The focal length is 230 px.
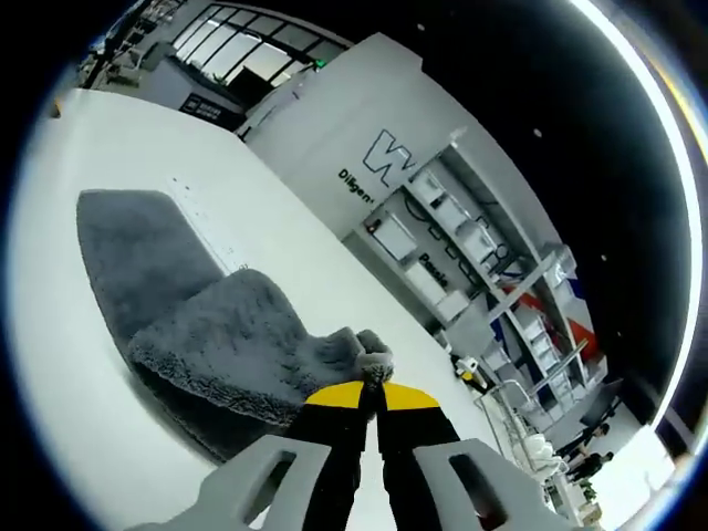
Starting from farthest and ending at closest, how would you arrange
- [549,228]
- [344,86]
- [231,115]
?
[549,228] > [344,86] > [231,115]

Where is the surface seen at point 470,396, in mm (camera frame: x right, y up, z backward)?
(408, -475, -764)

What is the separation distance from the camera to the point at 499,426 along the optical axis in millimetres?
706

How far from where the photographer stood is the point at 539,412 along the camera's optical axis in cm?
231.8

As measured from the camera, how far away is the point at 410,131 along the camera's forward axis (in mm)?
2198

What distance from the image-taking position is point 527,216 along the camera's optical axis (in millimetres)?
2318

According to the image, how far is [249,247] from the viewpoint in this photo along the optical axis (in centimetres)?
37.5

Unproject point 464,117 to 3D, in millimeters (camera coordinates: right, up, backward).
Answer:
(1138, 1841, -2100)

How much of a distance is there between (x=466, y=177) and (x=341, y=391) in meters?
2.449

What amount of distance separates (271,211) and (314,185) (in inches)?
80.31

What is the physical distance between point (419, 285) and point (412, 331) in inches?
57.22

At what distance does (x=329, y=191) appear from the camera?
2434mm

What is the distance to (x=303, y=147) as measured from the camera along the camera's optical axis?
2.238 m

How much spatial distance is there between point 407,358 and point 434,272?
214.9 cm

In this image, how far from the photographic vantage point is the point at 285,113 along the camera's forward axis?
205.2 cm

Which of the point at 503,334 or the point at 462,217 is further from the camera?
the point at 503,334

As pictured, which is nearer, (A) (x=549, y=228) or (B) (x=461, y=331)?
(B) (x=461, y=331)

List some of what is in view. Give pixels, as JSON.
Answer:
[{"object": "towel", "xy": [220, 331]}]
